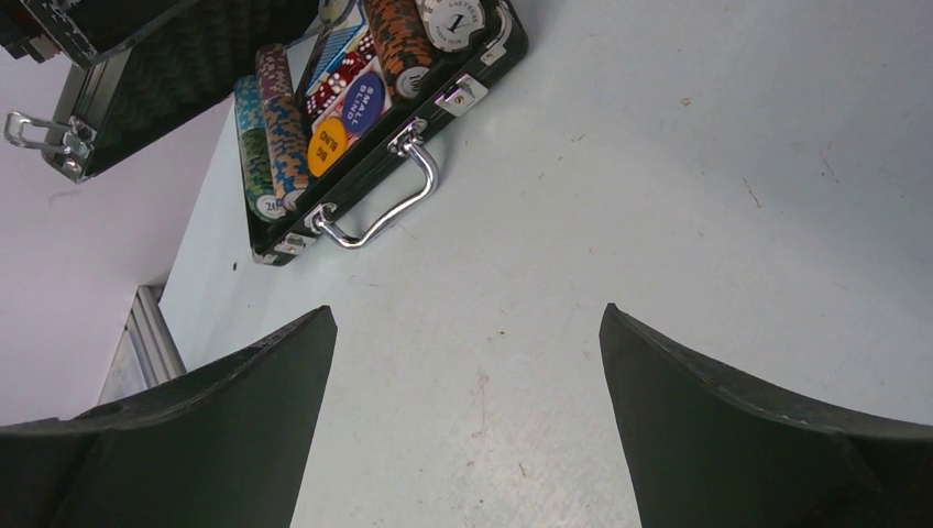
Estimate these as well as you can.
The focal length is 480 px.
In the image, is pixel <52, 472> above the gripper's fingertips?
No.
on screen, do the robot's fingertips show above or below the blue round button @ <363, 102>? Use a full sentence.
The robot's fingertips appear below the blue round button @ <363, 102> in the photo.
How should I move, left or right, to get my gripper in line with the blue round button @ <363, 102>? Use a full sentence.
The side of the gripper that the blue round button @ <363, 102> is on is the left.
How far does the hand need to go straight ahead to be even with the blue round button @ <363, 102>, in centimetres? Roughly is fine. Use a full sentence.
In the pointing direction, the distance still to close between the jaws and the blue round button @ <363, 102> is 24 centimetres.
